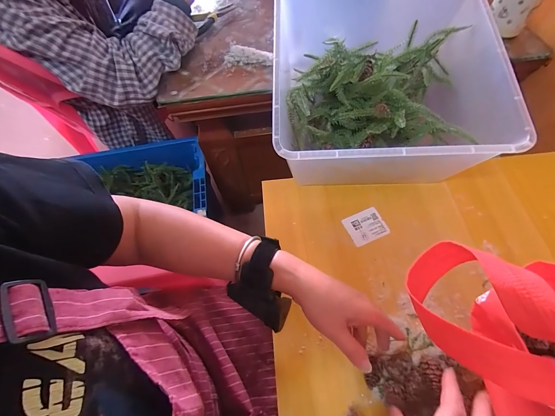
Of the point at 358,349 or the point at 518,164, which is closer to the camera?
the point at 358,349

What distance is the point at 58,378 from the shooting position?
0.166 meters

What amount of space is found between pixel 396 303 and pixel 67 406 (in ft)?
1.125

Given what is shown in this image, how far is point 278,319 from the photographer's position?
1.015 feet

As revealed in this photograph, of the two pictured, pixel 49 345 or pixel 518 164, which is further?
pixel 518 164

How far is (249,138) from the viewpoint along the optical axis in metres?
0.675

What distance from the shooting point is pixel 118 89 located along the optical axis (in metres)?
0.538

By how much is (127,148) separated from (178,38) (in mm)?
393

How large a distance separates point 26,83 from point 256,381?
0.742 metres

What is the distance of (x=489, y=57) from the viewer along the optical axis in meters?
0.379

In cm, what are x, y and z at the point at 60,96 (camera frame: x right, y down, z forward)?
(-51.4, -26.4, 63.9)

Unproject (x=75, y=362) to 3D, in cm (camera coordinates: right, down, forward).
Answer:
(-12.9, 9.9, 17.3)

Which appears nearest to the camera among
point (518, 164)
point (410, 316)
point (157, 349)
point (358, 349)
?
point (157, 349)

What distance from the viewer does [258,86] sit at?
1.760 feet

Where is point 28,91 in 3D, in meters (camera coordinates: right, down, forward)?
(-0.549, -0.257, 0.596)

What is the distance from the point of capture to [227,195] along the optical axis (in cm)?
90.0

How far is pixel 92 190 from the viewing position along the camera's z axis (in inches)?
10.24

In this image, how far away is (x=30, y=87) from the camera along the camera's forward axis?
587 mm

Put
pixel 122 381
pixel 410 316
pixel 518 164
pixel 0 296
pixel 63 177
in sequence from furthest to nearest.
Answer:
pixel 518 164
pixel 410 316
pixel 63 177
pixel 122 381
pixel 0 296

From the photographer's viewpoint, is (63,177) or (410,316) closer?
(63,177)

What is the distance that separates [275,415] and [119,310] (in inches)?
11.24

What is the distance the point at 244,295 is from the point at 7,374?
7.79 inches

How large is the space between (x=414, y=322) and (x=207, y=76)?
571 millimetres
